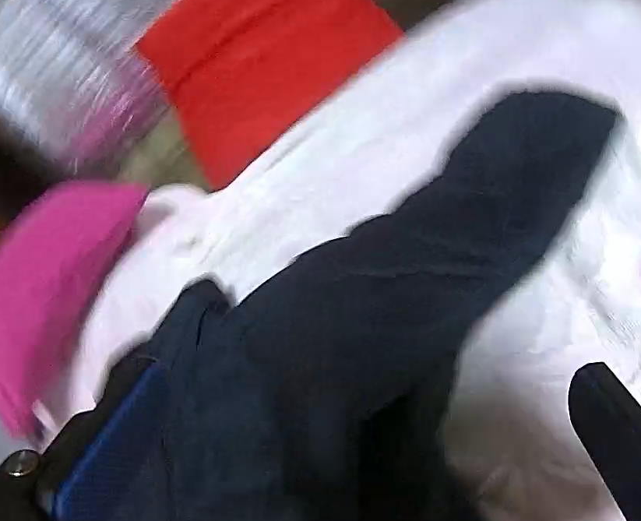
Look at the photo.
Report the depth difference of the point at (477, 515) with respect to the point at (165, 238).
-43.9 cm
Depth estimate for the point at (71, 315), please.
61.4 cm
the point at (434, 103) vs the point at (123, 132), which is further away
the point at (123, 132)
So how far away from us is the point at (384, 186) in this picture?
40.0 cm
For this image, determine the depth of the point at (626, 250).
22.3 cm
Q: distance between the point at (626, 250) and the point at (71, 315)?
65.6 cm
